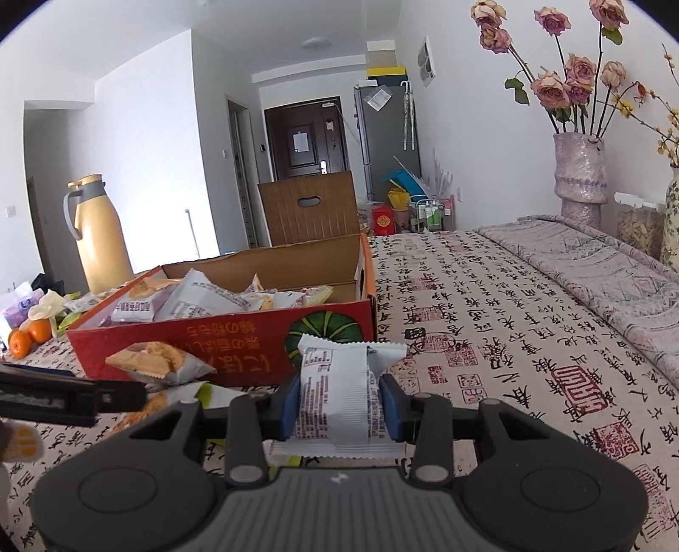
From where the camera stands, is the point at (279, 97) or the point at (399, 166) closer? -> point at (399, 166)
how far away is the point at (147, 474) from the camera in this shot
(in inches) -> 1.9
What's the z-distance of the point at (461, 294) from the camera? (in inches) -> 14.4
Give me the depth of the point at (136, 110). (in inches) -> 85.6
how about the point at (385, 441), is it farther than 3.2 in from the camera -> yep
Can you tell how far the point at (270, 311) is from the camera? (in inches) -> 8.6
